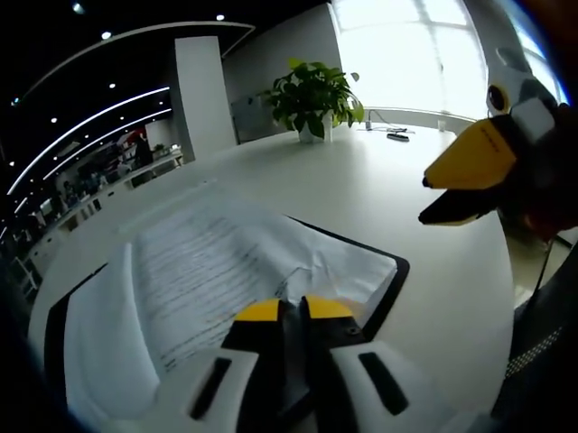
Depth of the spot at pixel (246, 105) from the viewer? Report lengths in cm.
The camera is 290cm from the spot at pixel (246, 105).
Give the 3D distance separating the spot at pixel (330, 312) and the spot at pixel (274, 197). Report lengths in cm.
Approximately 23cm.
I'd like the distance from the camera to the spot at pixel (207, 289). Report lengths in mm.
The depth is 137mm.
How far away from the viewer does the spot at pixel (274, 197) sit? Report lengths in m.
Close to 0.30m.
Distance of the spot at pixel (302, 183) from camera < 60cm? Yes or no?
yes
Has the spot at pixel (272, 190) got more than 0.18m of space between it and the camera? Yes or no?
yes
